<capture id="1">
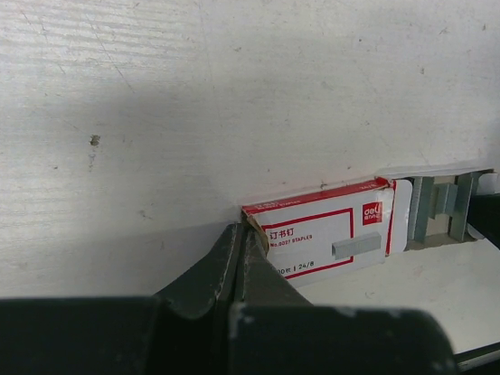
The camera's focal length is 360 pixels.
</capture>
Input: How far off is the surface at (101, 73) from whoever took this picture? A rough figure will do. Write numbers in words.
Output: Twelve centimetres.
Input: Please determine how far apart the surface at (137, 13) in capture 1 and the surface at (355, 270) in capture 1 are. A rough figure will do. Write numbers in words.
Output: Fourteen centimetres.
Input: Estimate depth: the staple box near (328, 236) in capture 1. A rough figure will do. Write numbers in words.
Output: Fifteen centimetres.
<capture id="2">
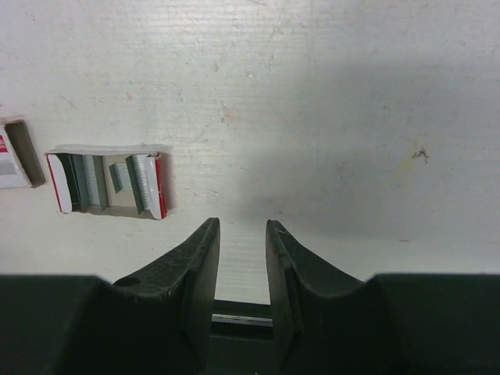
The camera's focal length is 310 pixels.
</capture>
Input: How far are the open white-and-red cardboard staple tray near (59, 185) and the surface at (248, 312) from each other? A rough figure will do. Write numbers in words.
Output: Fifteen centimetres.
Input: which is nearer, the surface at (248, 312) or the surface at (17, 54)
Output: The surface at (17, 54).
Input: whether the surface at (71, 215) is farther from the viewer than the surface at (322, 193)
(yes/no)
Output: Yes.
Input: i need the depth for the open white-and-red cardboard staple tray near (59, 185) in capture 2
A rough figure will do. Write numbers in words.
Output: Eighteen centimetres.
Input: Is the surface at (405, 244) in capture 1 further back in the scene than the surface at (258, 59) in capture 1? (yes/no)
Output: Yes.
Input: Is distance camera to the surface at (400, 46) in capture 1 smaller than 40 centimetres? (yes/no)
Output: Yes.
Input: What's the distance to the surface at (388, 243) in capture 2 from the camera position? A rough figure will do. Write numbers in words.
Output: Seventeen centimetres.
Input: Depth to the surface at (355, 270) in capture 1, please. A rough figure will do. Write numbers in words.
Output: Sixteen centimetres.
